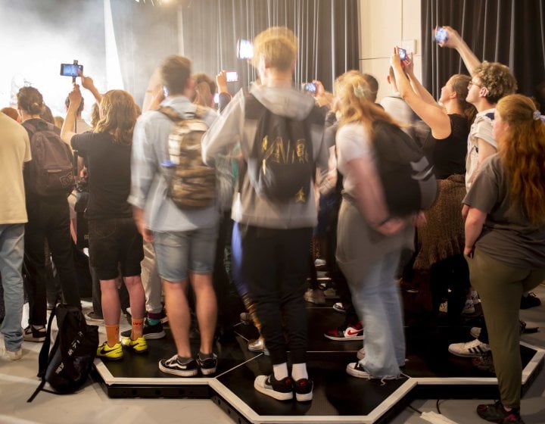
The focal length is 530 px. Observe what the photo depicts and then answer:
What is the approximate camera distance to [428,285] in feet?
11.7

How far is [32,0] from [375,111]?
583 centimetres

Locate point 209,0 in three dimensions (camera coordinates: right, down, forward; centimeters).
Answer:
(-85, -286, 713)

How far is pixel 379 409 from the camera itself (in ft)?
7.21

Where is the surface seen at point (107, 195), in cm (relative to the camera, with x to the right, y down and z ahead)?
(-82, -8, 264)

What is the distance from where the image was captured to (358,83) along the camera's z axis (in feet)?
6.79

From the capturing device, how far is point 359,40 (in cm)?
579

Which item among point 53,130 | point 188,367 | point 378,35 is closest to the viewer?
point 188,367

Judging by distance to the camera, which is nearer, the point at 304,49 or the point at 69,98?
the point at 69,98

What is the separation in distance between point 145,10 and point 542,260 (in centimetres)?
662

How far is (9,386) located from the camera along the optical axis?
2.63 meters

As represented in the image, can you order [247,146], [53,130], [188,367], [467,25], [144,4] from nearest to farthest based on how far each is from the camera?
[247,146]
[188,367]
[53,130]
[467,25]
[144,4]

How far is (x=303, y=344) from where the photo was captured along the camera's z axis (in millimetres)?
2188

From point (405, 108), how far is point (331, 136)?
58 centimetres

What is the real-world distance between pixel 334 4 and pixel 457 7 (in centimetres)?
153

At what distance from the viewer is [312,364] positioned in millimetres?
2662

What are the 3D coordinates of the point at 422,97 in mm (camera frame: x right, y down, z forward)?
(848, -648, 2982)

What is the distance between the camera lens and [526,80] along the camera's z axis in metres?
4.35

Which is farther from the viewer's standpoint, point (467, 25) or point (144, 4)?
point (144, 4)

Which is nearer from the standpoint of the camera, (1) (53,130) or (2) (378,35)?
(1) (53,130)

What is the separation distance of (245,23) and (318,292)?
4.39 meters

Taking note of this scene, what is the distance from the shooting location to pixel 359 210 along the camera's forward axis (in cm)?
213

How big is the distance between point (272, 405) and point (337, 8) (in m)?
4.79
